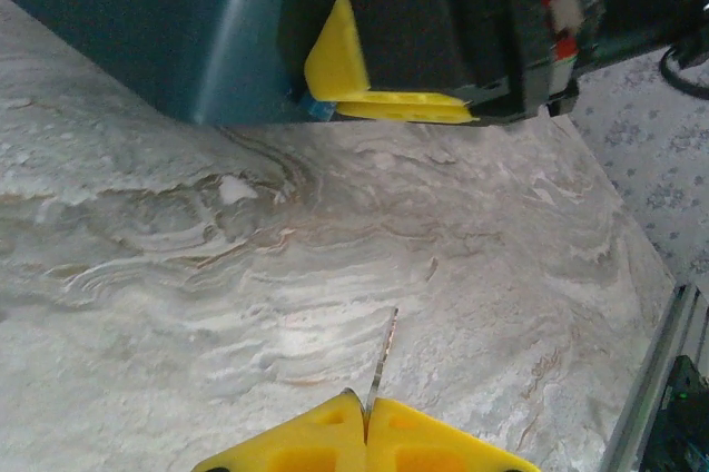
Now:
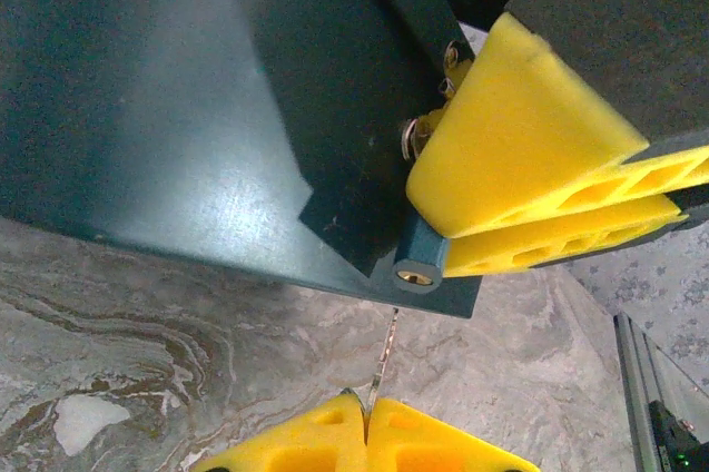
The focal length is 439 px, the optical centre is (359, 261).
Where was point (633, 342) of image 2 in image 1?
[691, 310]
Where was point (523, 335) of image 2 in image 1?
[562, 258]
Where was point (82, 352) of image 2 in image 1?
[237, 155]
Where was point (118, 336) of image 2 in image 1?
[256, 153]
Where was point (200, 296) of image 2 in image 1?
[308, 146]
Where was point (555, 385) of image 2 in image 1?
[578, 303]
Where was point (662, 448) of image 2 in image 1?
[670, 387]
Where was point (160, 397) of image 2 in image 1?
[275, 193]
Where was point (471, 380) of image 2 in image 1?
[496, 267]
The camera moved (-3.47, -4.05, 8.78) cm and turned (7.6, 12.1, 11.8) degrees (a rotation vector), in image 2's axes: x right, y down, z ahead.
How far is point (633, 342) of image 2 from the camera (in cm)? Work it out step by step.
In image 1: (691, 310)
Lens distortion: small
With the camera's turn undone = (691, 310) rotated by (-7.6, -12.1, -11.8) degrees = (575, 307)
Disparity in x = 575 − 633 = -58 px
Pixels from centre = 575 − 359 = 216 px
Depth = (focal length × move right − pixels from centre × move ahead) ÷ disparity = (439 × (-3.47) − 216 × 8.78) ÷ (-58) = (-1523.33 − 1896.48) ÷ (-58) = -3419.81 ÷ (-58) = 59.0 cm
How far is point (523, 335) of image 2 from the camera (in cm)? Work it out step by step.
In image 1: (562, 258)
Lens distortion: small
With the camera's turn undone = (562, 258) rotated by (-7.6, -12.1, -11.8) degrees = (460, 285)
Disparity in x = 460 − 523 = -63 px
Pixels from centre = 460 − 359 = 101 px
Depth = (focal length × move right − pixels from centre × move ahead) ÷ disparity = (439 × (-3.47) − 101 × 8.78) ÷ (-63) = (-1523.33 − 886.78) ÷ (-63) = -2410.11 ÷ (-63) = 38.3 cm
